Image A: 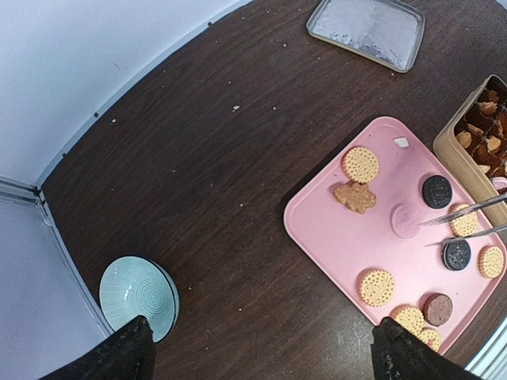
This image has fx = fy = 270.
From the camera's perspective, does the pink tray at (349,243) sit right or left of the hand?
right
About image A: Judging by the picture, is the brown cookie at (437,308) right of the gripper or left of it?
right
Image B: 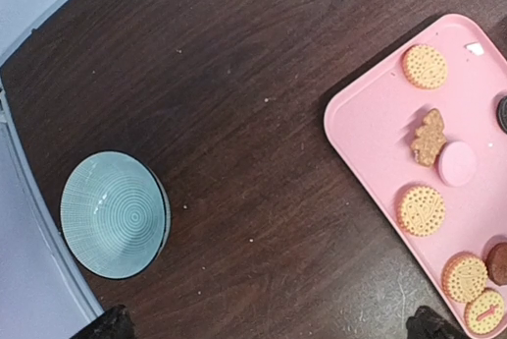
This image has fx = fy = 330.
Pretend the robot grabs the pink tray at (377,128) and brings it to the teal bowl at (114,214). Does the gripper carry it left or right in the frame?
left
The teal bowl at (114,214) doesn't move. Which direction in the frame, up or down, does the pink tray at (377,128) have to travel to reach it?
down
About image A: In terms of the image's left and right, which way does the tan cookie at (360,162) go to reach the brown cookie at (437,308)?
right
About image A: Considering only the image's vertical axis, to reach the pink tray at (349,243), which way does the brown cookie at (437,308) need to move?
up
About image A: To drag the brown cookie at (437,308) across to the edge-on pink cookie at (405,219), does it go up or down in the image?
up
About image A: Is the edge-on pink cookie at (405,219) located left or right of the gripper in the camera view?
right
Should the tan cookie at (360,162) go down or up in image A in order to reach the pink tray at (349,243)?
down
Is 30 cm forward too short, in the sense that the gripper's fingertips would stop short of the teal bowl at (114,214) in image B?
No.
